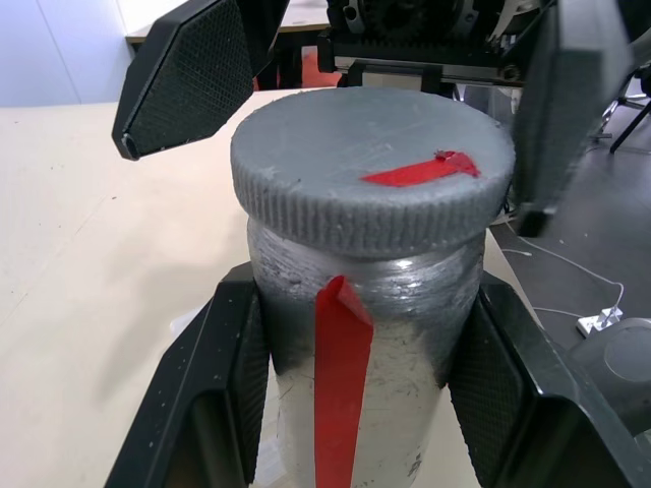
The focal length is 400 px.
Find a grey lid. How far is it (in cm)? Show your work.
Pixel: (303, 149)
Edge pixels: (233, 172), (511, 172)
Span in the image = 511 - 233 = 278 px
Physical span ~ 4.2 cm
Depth = focal length * physical span / span in the image = 400 * 4.2 / 278 = 6.0 cm
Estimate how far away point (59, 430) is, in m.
0.217
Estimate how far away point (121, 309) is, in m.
0.290
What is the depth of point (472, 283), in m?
0.067
